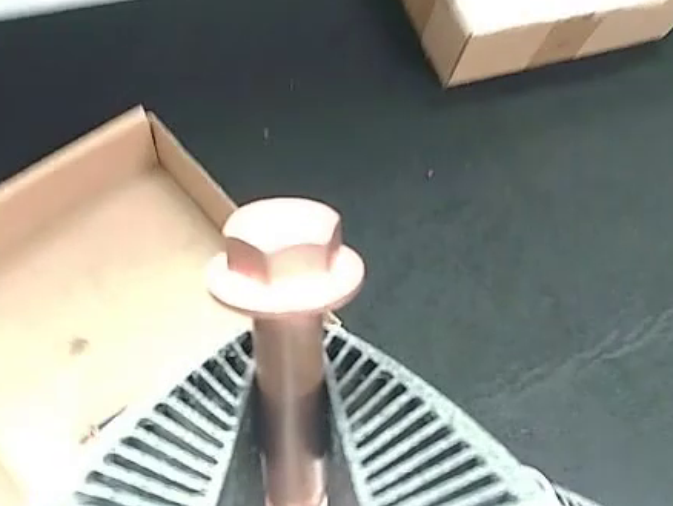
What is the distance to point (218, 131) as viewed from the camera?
496mm

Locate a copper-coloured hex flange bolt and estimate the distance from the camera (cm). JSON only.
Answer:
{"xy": [283, 262], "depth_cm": 9.4}

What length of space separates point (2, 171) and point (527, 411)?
370mm

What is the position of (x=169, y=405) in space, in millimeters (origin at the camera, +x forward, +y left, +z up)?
(103, 24, -22)

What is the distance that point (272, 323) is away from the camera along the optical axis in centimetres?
9.8

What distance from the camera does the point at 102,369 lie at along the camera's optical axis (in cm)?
41.3

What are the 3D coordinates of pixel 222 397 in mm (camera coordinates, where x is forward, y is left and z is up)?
(107, 17, -22)

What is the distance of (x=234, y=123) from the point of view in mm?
501

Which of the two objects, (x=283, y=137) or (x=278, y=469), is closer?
(x=278, y=469)

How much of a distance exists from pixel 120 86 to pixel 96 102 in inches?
0.83

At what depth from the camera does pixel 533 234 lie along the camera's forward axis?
1.644 ft

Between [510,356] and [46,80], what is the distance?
36.9cm

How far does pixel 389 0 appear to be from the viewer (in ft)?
1.896

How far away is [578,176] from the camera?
531 mm

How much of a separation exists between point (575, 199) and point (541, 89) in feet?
0.337

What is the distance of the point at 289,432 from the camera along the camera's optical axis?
112 millimetres

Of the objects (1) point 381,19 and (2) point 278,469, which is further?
(1) point 381,19
